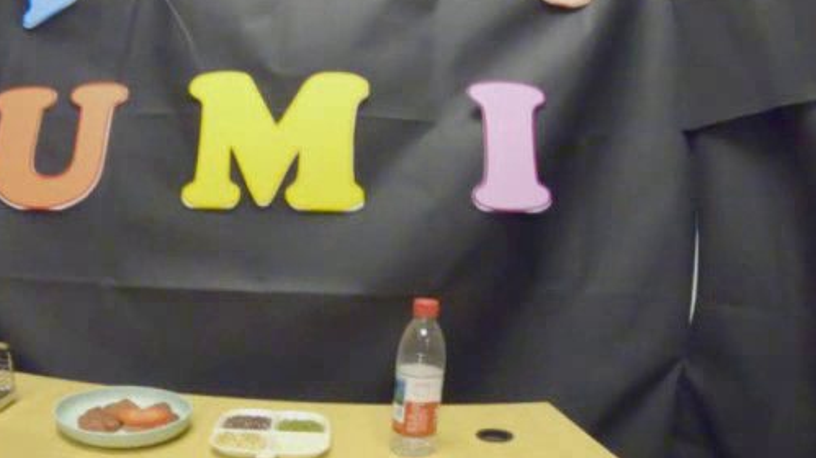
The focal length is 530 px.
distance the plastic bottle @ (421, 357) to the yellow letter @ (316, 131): 58.1 cm.
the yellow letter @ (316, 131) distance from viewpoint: 97.8 cm.
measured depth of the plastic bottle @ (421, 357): 63.2 cm.
